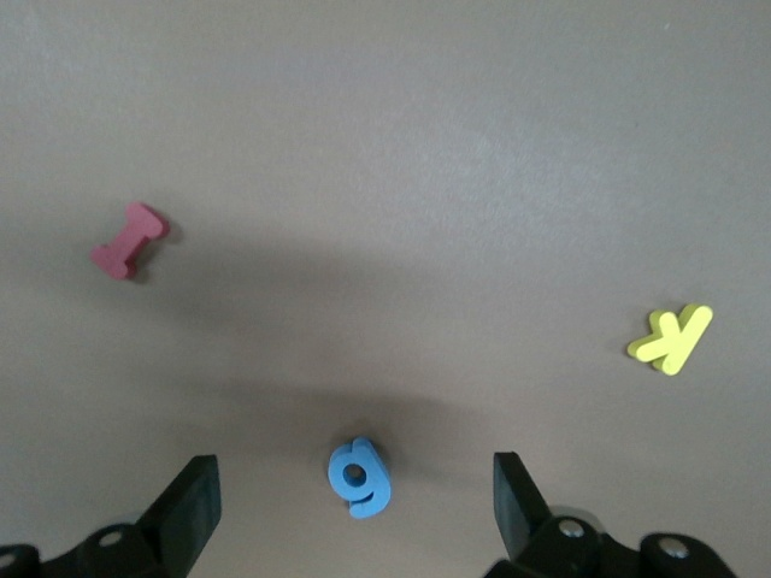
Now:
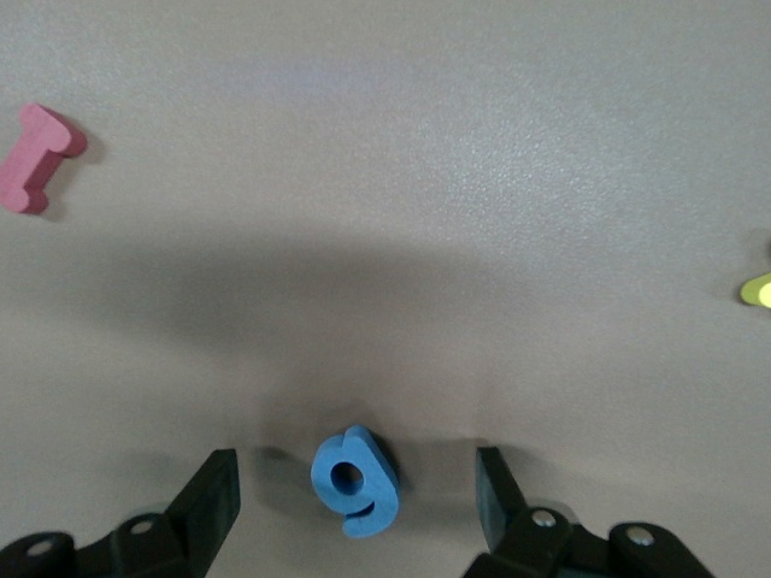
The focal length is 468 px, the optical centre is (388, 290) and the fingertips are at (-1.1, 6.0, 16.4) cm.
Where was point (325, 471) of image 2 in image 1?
[339, 470]
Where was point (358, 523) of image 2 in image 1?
[361, 507]
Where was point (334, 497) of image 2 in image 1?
[344, 489]
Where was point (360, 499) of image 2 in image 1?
[363, 490]
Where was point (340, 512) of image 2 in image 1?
[348, 499]
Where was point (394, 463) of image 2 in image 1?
[389, 462]
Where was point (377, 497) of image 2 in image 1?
[375, 489]
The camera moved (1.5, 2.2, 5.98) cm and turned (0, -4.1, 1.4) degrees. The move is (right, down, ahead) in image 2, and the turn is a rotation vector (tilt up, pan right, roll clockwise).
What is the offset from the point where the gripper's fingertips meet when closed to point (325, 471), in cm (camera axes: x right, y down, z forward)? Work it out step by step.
Match in image 1: (339, 470)
Lens distortion: small
With the camera's turn undone = (339, 470) rotated by (0, 4.1, -1.4) degrees = (377, 470)
Shift in x = 377 − 325 = 52 px
Pixels from centre = 377 − 388 = -11 px
Depth = (focal length × move right − pixels from centre × move ahead) ÷ shift = (468 × 1.5 − (-11) × 5.98) ÷ 52 = (702 − (-65.78)) ÷ 52 = 767.78 ÷ 52 = 14.8 cm
Right of the camera = (x − centre x) × depth ÷ focal length = (325 − 388) × 14.8 ÷ 468 = -2.0 cm
Down from the camera = (y − centre y) × depth ÷ focal length = (471 − 290) × 14.8 ÷ 468 = 5.7 cm
Offset = (right, down, depth) − fingertips = (-2.0, 5.7, 14.8) − (-1.1, 6.0, 16.4) = (-0.9, -0.3, -1.6) cm
Would closing now pinch that exact spot? yes
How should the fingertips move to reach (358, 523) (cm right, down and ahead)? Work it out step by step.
Match in image 1: (361, 507)
Lens distortion: small
With the camera's turn undone = (361, 507) rotated by (0, 4.1, -1.4) degrees = (400, 507)
Shift in x = 400 − 358 = 42 px
Pixels from centre = 400 − 388 = 12 px
Depth = (focal length × move right − pixels from centre × move ahead) ÷ shift = (468 × 1.5 − 12 × 5.98) ÷ 42 = (702 − 71.76) ÷ 42 = 630.24 ÷ 42 = 15.0 cm
Right of the camera = (x − centre x) × depth ÷ focal length = (358 − 388) × 15.0 ÷ 468 = -1.0 cm
Down from the camera = (y − centre y) × depth ÷ focal length = (523 − 290) × 15.0 ÷ 468 = 7.5 cm
Offset = (right, down, depth) − fingertips = (-1.0, 7.5, 15.0) − (-1.1, 6.0, 16.4) = (0.1, 1.5, -1.4) cm
Would closing now pinch that exact spot? maybe
